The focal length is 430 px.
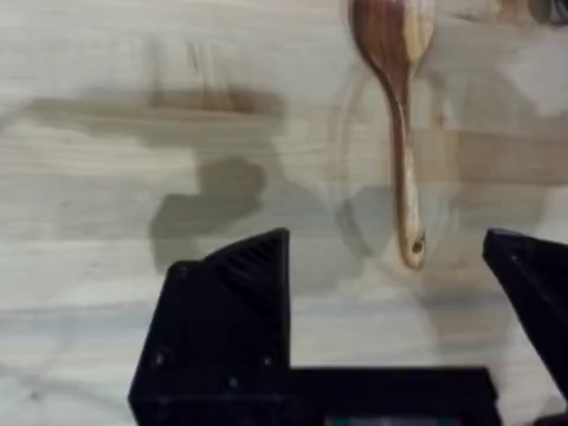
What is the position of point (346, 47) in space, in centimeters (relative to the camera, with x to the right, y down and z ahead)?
(4.8, -12.7, 33.4)

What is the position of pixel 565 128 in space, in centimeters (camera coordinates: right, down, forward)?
(26.7, -8.0, 40.6)

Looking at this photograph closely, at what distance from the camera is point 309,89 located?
1.080ft

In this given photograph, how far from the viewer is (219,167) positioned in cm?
31.7

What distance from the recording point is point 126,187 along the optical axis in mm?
300

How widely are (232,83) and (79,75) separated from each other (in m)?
0.100

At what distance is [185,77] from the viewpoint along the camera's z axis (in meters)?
0.303

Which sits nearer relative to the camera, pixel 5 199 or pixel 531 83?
pixel 5 199

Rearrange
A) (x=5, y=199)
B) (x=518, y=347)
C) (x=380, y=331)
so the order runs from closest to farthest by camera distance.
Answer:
1. (x=5, y=199)
2. (x=380, y=331)
3. (x=518, y=347)

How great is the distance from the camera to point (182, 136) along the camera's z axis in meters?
0.307

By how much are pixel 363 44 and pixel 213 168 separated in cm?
14.6

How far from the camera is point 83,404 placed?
30.8 cm

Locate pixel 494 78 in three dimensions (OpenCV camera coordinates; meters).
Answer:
(0.184, -0.118, 0.376)

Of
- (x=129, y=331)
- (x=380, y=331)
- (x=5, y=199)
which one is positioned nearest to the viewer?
(x=5, y=199)

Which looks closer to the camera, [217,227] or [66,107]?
[66,107]

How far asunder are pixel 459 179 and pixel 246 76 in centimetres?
20.5

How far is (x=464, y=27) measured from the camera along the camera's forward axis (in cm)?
36.2

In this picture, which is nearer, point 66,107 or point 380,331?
point 66,107

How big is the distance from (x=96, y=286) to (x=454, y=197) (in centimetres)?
29.9

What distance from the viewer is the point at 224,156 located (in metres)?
0.317

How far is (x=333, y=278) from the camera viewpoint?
353 mm

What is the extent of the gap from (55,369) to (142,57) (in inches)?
8.78

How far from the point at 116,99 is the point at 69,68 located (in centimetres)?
3.4
